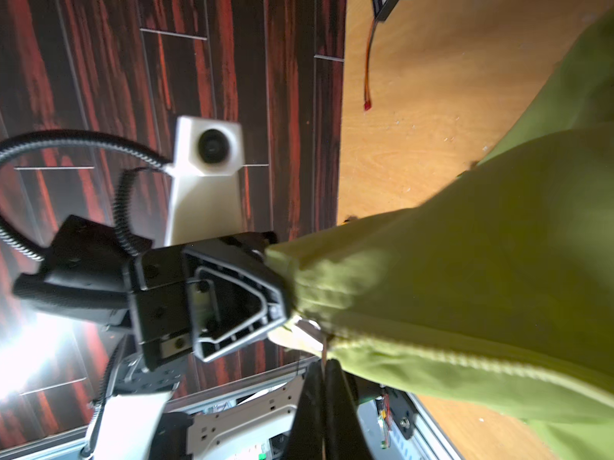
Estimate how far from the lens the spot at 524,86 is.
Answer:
223 mm
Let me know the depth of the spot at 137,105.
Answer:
513 mm
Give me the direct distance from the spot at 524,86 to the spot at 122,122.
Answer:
628 mm
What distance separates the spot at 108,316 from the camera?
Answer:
183 mm
